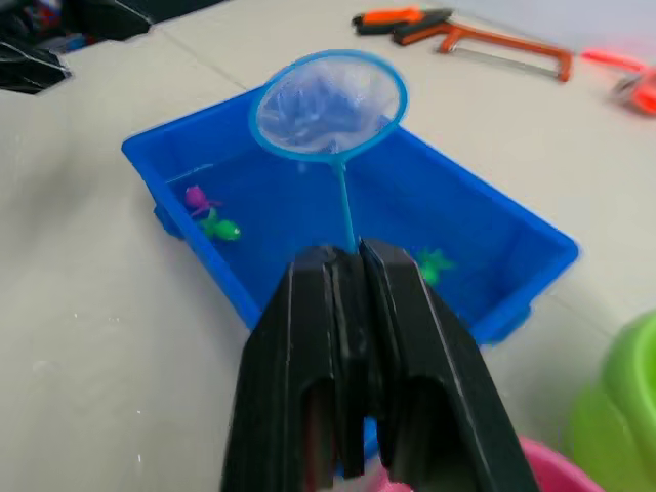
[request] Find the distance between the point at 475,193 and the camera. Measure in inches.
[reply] It's roughly 11.4 inches from the lens.
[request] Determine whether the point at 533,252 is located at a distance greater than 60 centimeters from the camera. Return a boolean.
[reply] false
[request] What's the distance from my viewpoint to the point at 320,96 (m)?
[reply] The depth is 0.194 meters.
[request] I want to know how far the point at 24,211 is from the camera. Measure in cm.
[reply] Close to 38.8 centimeters.
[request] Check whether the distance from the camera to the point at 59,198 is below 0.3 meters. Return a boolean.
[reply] false
